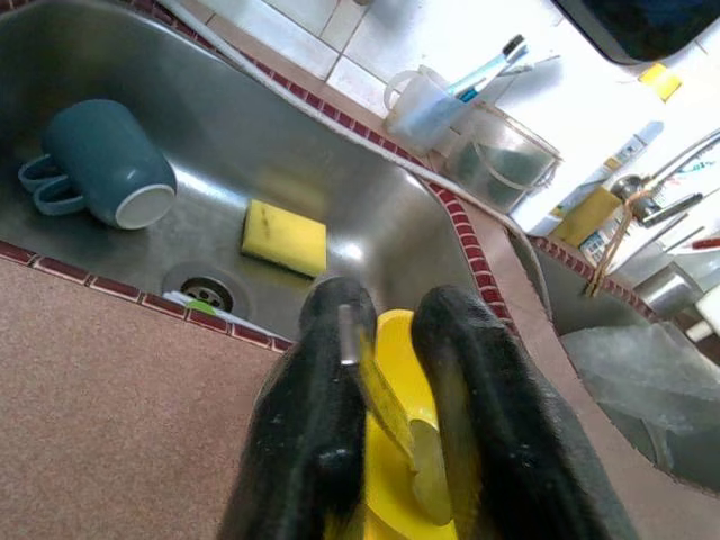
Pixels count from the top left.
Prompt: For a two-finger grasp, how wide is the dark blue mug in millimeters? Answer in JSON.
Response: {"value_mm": 105}

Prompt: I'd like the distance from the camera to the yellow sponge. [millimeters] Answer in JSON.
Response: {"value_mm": 507}

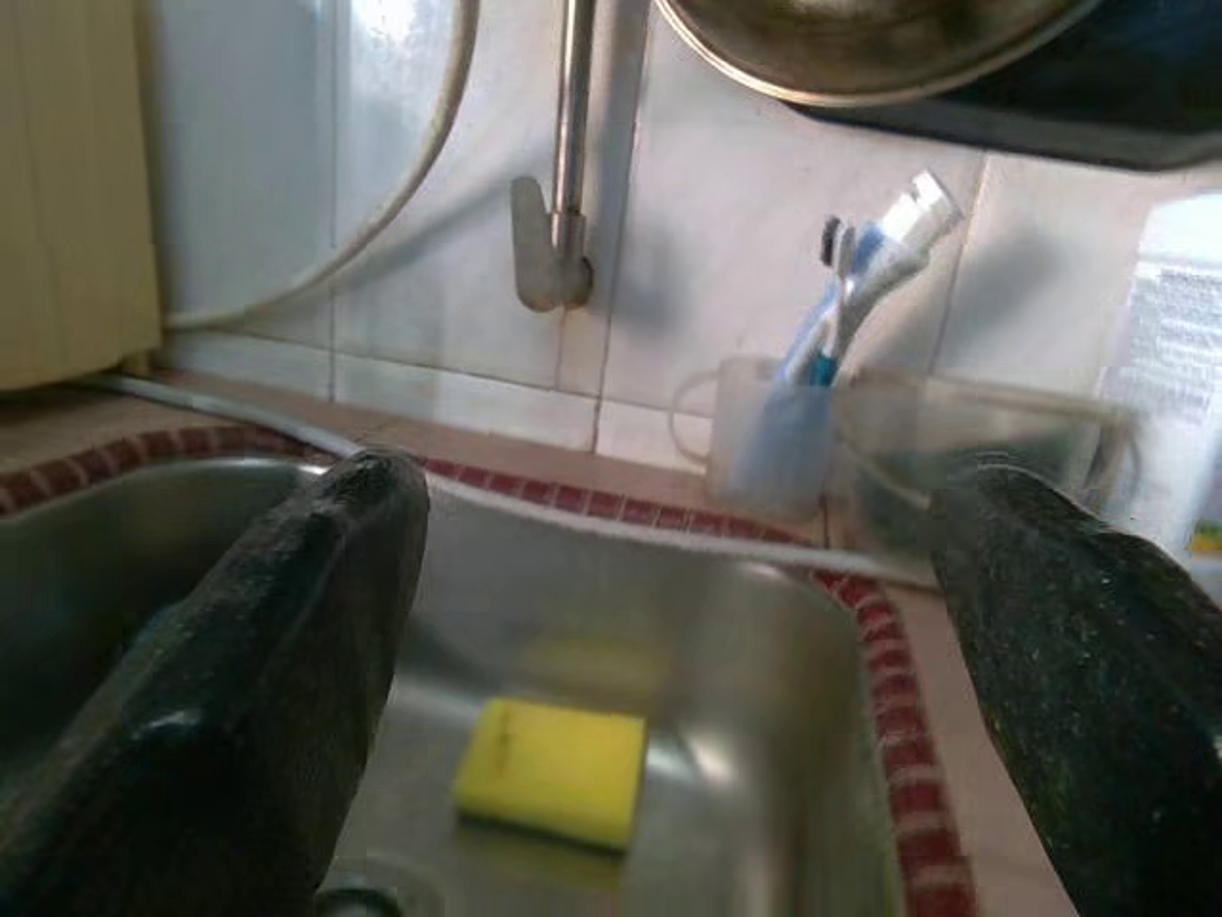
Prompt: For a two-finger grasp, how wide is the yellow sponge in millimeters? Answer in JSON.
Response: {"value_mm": 97}

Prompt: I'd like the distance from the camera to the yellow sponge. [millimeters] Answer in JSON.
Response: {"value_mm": 412}

